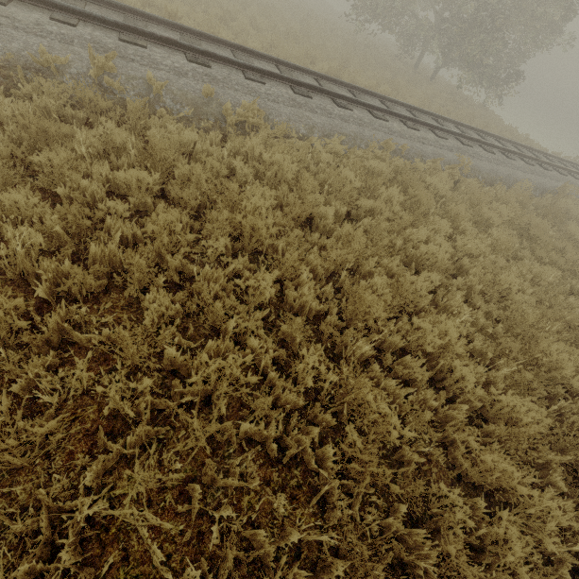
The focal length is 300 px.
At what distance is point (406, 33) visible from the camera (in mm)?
20756

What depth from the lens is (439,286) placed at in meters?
5.66

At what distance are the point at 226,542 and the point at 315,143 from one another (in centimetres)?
698

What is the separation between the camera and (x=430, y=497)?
122 inches

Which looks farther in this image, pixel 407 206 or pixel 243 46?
pixel 243 46

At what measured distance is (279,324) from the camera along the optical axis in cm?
390

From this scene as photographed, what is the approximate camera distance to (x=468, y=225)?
6.91 metres

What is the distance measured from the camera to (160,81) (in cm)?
605

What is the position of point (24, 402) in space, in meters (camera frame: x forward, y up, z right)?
(2.26, -0.85, -2.00)

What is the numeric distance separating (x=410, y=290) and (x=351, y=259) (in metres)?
1.06

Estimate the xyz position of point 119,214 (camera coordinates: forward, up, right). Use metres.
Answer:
(3.89, 0.97, -2.21)

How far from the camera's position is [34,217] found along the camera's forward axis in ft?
11.3

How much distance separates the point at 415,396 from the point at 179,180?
4.38 meters

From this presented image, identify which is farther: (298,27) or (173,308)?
(298,27)

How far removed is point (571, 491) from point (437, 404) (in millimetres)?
1948

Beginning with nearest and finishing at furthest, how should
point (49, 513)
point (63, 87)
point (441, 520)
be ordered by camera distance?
point (49, 513) < point (441, 520) < point (63, 87)

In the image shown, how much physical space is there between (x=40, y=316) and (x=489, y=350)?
570cm

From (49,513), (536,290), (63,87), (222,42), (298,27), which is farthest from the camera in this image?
(298,27)

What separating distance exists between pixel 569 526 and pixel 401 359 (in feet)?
7.63

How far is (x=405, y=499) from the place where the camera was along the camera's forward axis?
10.1 ft

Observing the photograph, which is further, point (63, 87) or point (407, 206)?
point (407, 206)

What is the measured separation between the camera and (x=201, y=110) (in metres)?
6.28

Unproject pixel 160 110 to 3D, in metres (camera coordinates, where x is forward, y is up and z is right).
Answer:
(5.68, 3.40, -2.46)
